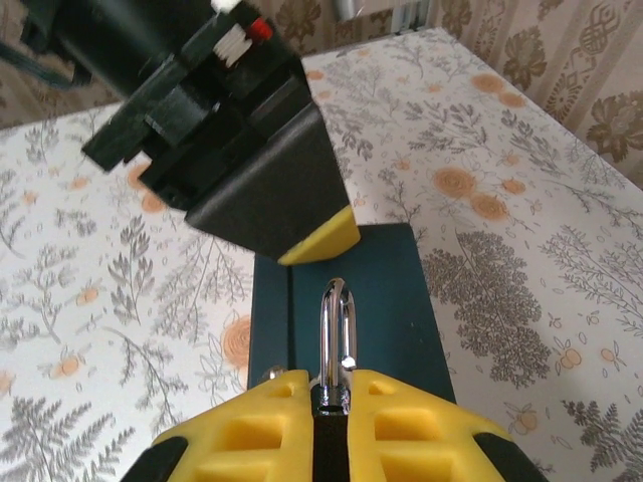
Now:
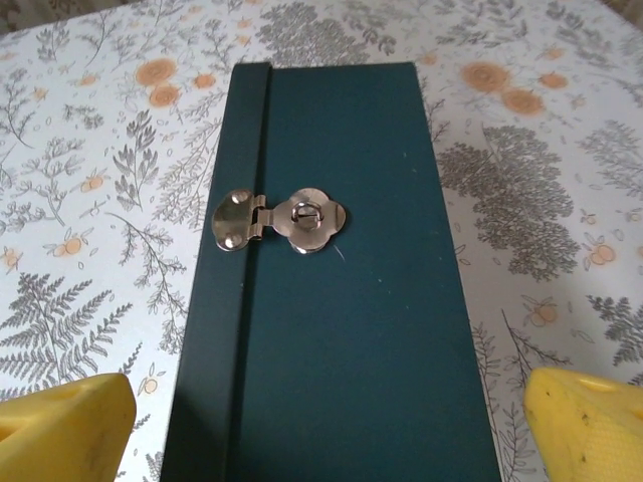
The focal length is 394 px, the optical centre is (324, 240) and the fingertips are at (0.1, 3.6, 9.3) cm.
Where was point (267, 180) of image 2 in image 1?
[298, 354]
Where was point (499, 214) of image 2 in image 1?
[478, 320]
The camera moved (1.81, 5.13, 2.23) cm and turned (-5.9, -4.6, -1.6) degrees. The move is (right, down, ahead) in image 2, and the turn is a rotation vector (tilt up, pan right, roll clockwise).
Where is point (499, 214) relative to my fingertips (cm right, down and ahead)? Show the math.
In image 1: (478, 320)
Lens distortion: small
Without the rotation = (478, 320) rotated by (5.9, 4.6, 1.6) degrees = (511, 285)
Disparity in y = 285 - 214 = 71 px
Pixels from centre = 285 - 240 = 45 px
Depth = (focal length * move down - pixels from centre * move ahead) / disparity = (394 * 5.13 - 45 * 2.23) / 71 = (2021.22 - 100.35) / 71 = 1920.87 / 71 = 27.1 cm
Right of the camera = (x - centre x) * depth / focal length = (499 - 324) * 27.1 / 394 = 12.0 cm
Down from the camera = (y - centre y) * depth / focal length = (214 - 240) * 27.1 / 394 = -1.8 cm
From the fingertips = (right, down, depth) - fingertips = (12.0, -1.8, 27.1) - (0.1, 3.6, 9.3) = (11.9, -5.4, 17.8) cm
Between the fingers? no
